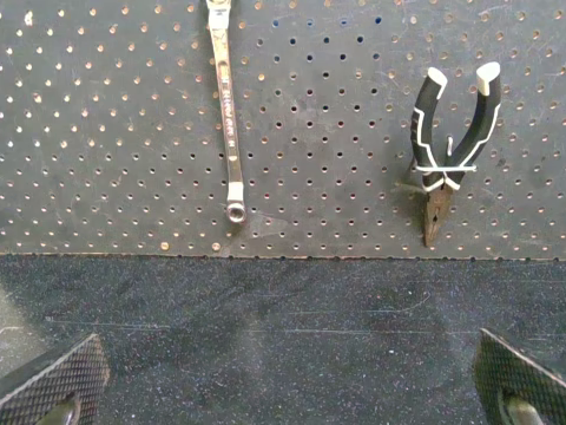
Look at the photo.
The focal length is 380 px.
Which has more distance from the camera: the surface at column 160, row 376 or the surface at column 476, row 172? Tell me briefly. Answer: the surface at column 476, row 172
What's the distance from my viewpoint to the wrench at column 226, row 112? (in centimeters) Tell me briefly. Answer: Estimated at 31.5 cm.
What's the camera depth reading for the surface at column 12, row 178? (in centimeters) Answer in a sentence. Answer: The depth is 36.3 cm.
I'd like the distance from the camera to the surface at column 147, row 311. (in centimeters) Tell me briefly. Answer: 32.3 cm from the camera.
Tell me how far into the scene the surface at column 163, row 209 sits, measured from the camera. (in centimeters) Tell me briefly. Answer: Somewhere near 36.5 cm.
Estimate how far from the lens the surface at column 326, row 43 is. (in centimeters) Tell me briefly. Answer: 29.5 cm or so.
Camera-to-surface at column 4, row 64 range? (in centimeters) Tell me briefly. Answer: Somewhere near 31.8 cm.
